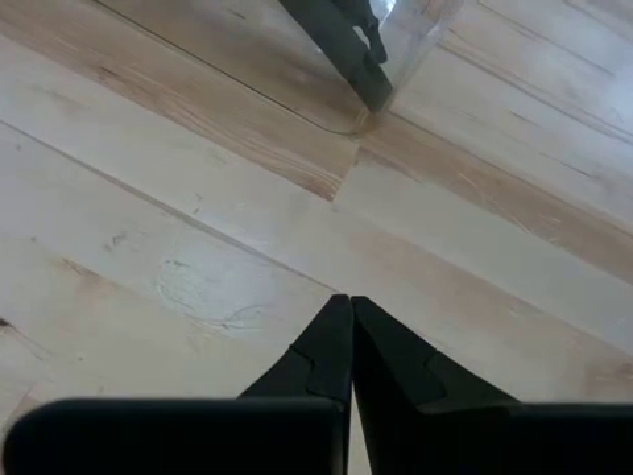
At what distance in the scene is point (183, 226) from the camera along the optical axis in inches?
7.97

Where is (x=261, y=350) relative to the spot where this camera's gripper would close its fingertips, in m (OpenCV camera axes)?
(-0.033, 0.030, 0.078)

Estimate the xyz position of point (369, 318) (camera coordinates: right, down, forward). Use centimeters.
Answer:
(1.1, 1.7, 8.9)

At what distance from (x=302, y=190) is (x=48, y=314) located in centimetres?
12.8

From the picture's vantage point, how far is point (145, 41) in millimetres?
243

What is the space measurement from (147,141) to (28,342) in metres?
0.106

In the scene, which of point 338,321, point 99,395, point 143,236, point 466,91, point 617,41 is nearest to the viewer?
point 338,321

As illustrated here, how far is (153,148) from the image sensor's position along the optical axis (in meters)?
0.216

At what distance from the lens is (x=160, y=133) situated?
0.722 feet

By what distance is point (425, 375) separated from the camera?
65mm

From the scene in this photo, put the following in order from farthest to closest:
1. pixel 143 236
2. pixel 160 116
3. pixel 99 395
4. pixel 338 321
pixel 160 116, pixel 143 236, pixel 99 395, pixel 338 321

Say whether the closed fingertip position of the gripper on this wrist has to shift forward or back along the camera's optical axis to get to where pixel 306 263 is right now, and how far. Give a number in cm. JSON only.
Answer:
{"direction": "forward", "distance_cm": 10.0}

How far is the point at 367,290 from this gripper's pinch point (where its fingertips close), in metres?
0.103

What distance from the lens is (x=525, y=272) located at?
0.239 meters

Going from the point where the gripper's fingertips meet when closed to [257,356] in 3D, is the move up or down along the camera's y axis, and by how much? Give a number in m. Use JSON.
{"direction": "down", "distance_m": 0.033}

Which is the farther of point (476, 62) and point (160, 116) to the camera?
point (476, 62)

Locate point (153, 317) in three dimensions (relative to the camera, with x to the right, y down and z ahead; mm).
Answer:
(-69, 34, 182)

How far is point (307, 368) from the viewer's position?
0.220 feet

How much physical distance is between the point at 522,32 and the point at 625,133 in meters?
0.108

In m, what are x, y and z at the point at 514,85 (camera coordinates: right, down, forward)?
(0.140, -0.108, 0.305)

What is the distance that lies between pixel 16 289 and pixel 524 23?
0.383 m

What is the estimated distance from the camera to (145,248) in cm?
19.4

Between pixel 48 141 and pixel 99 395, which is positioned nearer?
pixel 99 395

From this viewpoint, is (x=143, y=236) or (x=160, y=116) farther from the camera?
(x=160, y=116)

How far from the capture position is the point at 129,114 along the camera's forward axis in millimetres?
221

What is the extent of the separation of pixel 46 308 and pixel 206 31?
0.180 meters

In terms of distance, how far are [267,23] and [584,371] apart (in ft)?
0.887
